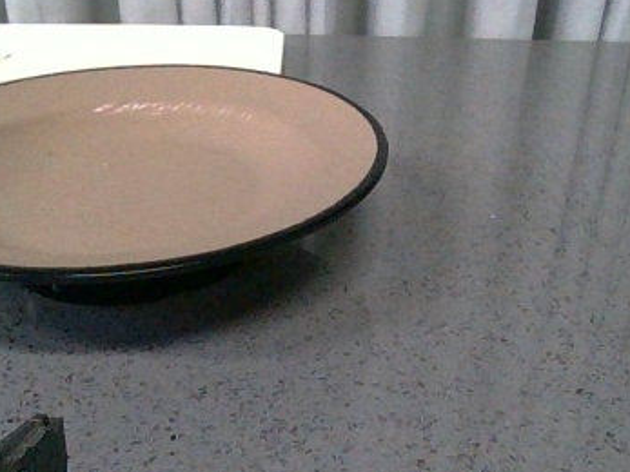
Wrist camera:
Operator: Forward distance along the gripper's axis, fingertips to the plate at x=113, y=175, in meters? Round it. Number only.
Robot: 0.25
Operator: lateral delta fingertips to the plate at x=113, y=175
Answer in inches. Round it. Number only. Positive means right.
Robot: -4
